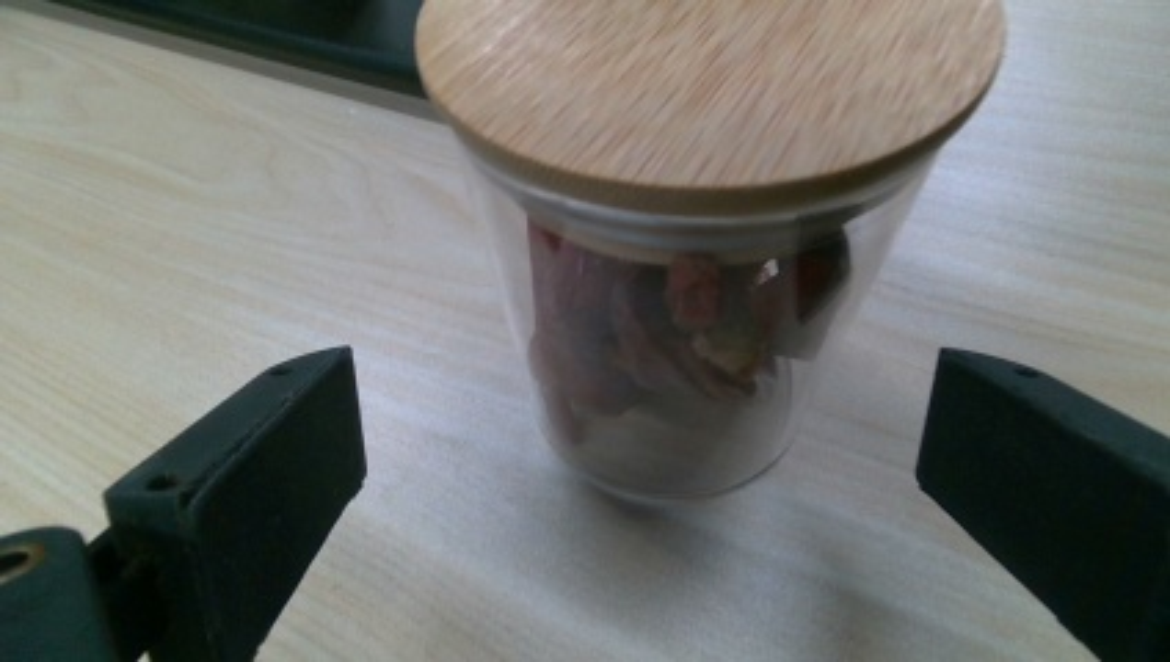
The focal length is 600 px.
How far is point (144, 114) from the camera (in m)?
0.22
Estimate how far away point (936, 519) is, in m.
0.12
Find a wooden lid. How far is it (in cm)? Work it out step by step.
Pixel: (677, 106)
Edge pixels: (437, 107), (975, 107)
Span in the image = 975 - 437 = 538 px
True span ≈ 5.4 cm
Depth = focal length × true span / span in the image = 600 × 5.4 / 538 = 6.0 cm
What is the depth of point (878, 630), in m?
0.11
